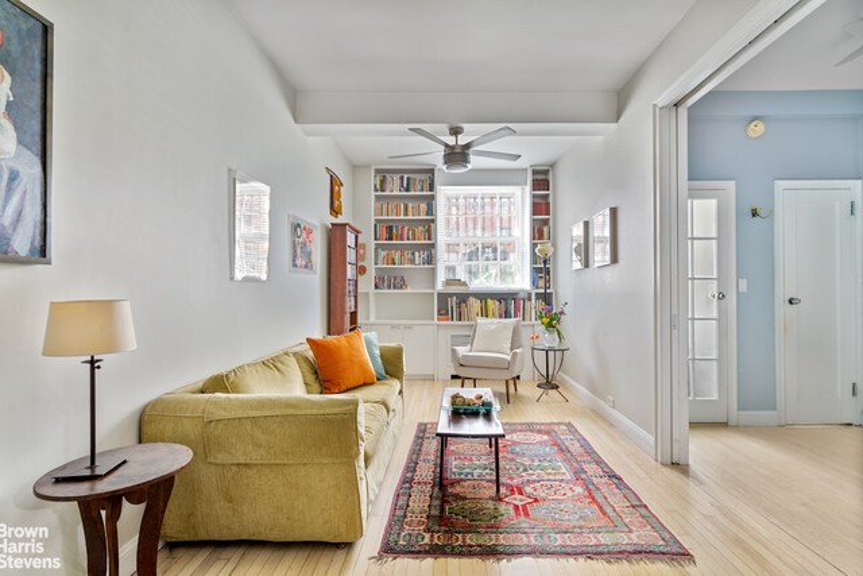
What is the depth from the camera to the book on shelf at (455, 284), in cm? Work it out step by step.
Edges: (442, 283), (468, 284)
Physical size parallel to the image plane ≈ 36.4 cm
Apparent size = √((468 − 442)² + (284 − 283)²) = 26 px
Focal length ≈ 460 px
Depth = focal length × physical size / apparent size = 460 × 36.4 / 26 = 644.0 cm
